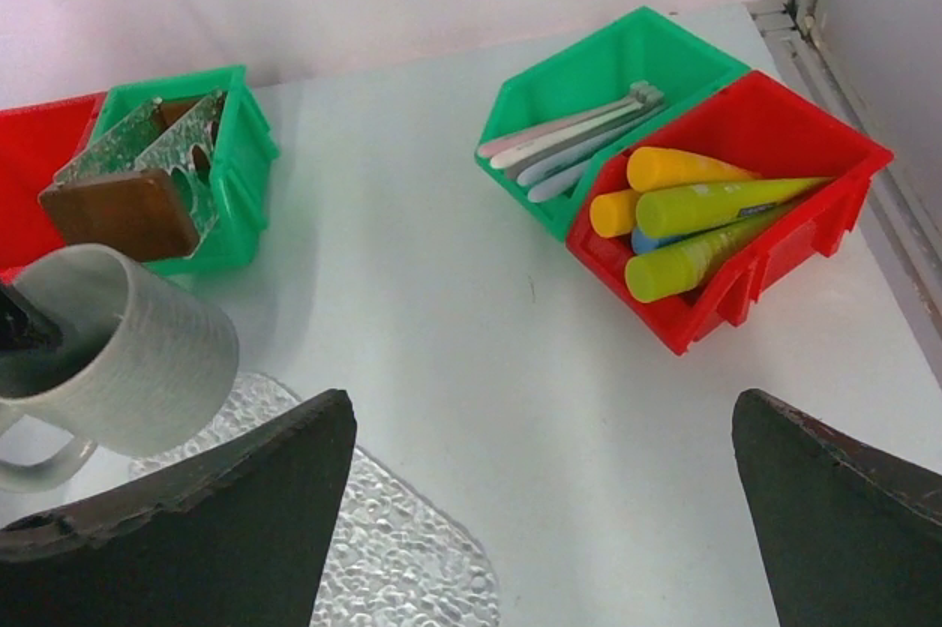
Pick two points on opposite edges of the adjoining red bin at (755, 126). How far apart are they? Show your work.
True span ≈ 18.4 cm
Opposite edges: (612, 290), (836, 118)
Span in pixels = sqrt((836 - 612)^2 + (290 - 118)^2) = 282 px
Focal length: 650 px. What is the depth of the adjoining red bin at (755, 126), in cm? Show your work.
Depth = focal length * true span / span in pixels = 650 * 18.4 / 282 = 42.4 cm
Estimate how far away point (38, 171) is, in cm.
59.0
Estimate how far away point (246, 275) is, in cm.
52.0
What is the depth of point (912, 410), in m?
0.392
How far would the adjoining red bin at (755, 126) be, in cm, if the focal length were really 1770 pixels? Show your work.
Depth = focal length * true span / span in pixels = 1770 * 18.4 / 282 = 115.5 cm
